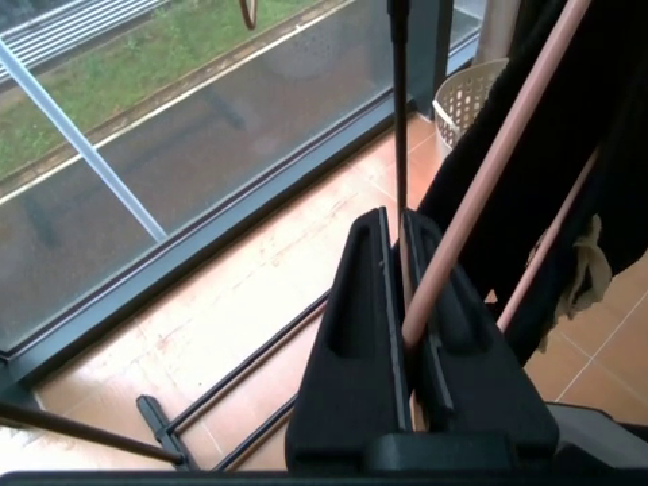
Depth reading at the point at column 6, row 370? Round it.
47 in.
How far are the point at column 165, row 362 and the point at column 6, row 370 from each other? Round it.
15 in.
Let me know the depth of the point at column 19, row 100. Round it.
34 in.
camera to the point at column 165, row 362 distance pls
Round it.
49 in.
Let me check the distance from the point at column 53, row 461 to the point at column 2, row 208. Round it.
25 in.
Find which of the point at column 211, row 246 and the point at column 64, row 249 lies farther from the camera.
The point at column 211, row 246.
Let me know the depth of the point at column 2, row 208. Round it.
39 in.
